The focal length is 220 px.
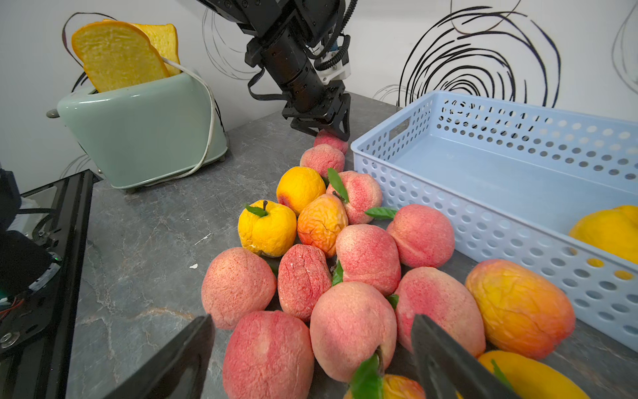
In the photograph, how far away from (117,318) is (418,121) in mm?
523

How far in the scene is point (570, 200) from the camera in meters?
0.300

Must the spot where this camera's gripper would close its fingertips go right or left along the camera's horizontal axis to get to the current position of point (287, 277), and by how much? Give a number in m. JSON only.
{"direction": "left", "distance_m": 0.025}

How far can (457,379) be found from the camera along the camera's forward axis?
0.223ft

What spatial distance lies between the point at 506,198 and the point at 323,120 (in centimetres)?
28.6

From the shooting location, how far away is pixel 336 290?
18.2cm

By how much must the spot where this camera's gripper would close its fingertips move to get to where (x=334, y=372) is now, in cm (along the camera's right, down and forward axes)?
(1.5, 6.3, 6.0)

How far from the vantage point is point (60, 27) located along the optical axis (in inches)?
16.67

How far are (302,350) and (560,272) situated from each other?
231mm

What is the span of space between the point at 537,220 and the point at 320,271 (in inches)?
11.44

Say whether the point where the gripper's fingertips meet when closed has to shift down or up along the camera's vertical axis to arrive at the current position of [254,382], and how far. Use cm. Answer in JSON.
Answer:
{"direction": "down", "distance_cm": 6.8}

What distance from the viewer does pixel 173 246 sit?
0.332 meters

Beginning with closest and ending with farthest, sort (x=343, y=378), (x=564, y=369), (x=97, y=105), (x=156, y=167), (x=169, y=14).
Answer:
(x=343, y=378) → (x=564, y=369) → (x=97, y=105) → (x=156, y=167) → (x=169, y=14)

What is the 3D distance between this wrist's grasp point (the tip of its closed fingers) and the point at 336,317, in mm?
77

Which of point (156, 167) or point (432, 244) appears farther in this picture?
point (156, 167)

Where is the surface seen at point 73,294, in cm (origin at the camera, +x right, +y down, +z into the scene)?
(-31.5, 11.8, 29.4)

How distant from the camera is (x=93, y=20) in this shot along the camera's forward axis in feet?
1.447

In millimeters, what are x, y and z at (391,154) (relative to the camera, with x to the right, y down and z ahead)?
(140, -71, 391)

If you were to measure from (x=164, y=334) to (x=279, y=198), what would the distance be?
0.194m

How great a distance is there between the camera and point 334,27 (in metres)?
0.310

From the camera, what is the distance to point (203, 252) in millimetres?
317

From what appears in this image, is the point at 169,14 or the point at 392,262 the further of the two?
the point at 169,14

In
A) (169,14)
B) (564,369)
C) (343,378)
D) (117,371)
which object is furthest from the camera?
(169,14)

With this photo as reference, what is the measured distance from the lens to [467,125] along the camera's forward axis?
40.3 cm

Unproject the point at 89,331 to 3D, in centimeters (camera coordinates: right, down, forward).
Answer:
(-25.5, 14.2, 25.5)

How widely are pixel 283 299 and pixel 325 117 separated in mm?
244

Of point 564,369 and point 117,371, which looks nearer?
point 564,369
